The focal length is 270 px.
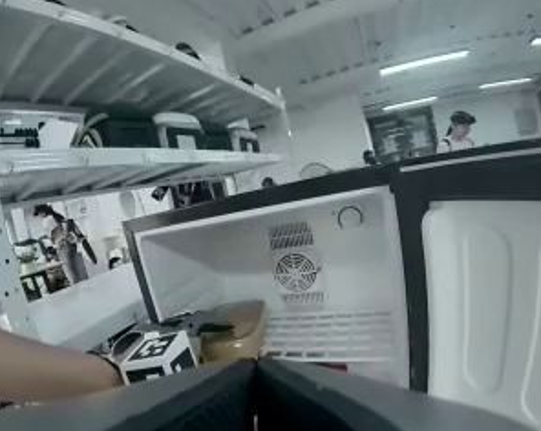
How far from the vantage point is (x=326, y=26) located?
2488 mm

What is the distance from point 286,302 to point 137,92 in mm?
1241

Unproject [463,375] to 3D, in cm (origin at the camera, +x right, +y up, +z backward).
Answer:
(17.2, -13.9, -19.6)

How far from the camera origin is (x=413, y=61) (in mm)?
3109

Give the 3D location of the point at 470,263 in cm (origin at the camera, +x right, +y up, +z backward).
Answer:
(15.1, -3.5, -18.3)

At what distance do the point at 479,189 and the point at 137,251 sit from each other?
1.448 feet

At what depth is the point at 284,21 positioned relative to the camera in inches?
97.96

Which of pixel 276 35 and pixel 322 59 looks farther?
pixel 322 59

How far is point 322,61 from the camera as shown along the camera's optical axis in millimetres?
3603

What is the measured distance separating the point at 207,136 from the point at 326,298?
1189 mm

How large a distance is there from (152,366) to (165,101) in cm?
150.9

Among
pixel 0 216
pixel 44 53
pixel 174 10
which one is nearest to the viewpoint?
pixel 0 216

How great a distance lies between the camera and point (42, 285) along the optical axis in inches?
79.60

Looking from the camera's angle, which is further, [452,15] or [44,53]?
[452,15]

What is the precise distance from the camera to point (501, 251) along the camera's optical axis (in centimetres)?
15.8

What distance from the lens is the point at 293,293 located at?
1.829 ft

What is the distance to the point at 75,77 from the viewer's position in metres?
0.896

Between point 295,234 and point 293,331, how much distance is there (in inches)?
7.33

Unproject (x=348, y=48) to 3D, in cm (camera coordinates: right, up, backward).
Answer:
(103.4, 220.4, -329.8)

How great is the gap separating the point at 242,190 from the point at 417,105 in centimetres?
364.9

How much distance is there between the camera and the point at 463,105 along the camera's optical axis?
400.0 centimetres

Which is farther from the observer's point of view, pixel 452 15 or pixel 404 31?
pixel 404 31

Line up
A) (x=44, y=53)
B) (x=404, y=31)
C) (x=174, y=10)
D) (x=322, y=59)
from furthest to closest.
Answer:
(x=322, y=59)
(x=404, y=31)
(x=174, y=10)
(x=44, y=53)
